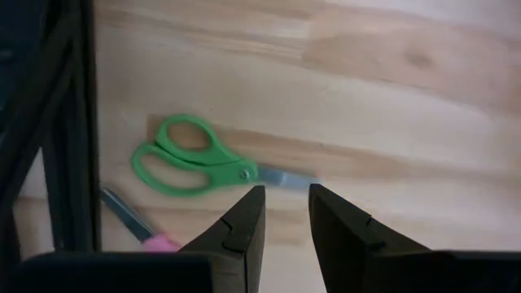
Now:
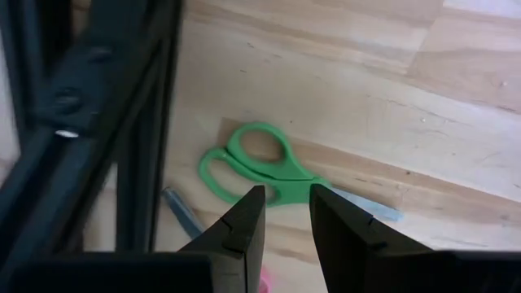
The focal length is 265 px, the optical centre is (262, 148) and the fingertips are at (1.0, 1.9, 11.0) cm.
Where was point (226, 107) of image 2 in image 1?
[150, 104]
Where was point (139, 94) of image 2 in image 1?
[53, 94]
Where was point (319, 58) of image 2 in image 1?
[227, 51]
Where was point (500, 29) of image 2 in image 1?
[365, 17]
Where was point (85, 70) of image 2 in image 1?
out of view
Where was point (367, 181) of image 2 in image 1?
[287, 156]
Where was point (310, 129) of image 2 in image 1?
[230, 115]
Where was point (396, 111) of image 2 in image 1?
[299, 92]
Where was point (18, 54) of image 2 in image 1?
out of view
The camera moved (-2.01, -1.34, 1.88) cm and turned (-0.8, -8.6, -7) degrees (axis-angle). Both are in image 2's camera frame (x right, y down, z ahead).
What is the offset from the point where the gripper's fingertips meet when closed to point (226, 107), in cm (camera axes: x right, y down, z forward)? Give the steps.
Same point in image 1: (150, 104)
Lens distortion: small
Without the rotation = (150, 104) rotated by (0.8, 8.6, 7) degrees = (200, 92)
Disparity in x = 200 − 226 = -26 px
Pixels from centre = 200 − 262 = -62 px
Depth = (focal length × move right − pixels from centre × move ahead) / disparity = (265 × (-2.01) − (-62) × 1.88) / (-26) = (-532.65 − (-116.56)) / (-26) = -416.09 / (-26) = 16.0 cm
Right of the camera = (x − centre x) × depth / focal length = (226 − 262) × 16.0 / 265 = -2.2 cm
Down from the camera = (y − centre y) × depth / focal length = (107 − 148) × 16.0 / 265 = -2.5 cm
Offset = (right, down, depth) − fingertips = (-2.2, -2.5, 16.0) − (1.0, 1.9, 11.0) = (-3.2, -4.4, 5.0) cm
Would the fingertips close on that exact spot? no
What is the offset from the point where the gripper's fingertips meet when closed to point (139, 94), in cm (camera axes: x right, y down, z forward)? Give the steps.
Same point in image 1: (53, 94)
Lens distortion: small, but the point shifts too little to triangulate reliably
Depth ≈ 11.3 cm
Right of the camera = (x − centre x) × depth / focal length = (139 − 262) × 11.3 / 265 = -5.2 cm
Down from the camera = (y − centre y) × depth / focal length = (94 − 148) × 11.3 / 265 = -2.3 cm
Offset = (right, down, depth) − fingertips = (-5.2, -2.3, 11.3) − (1.0, 1.9, 11.0) = (-6.2, -4.2, 0.3) cm
Would the fingertips close on that exact spot? no
